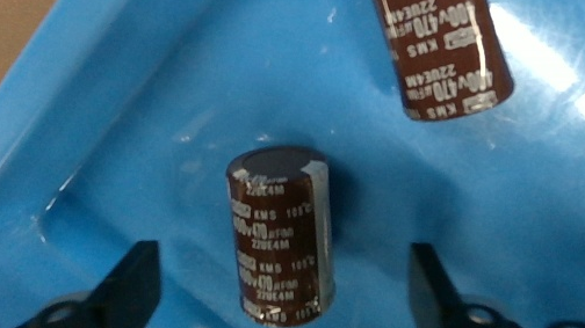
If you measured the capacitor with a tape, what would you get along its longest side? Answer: That's around 5.2 cm.
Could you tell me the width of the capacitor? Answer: About 2.7 cm across.
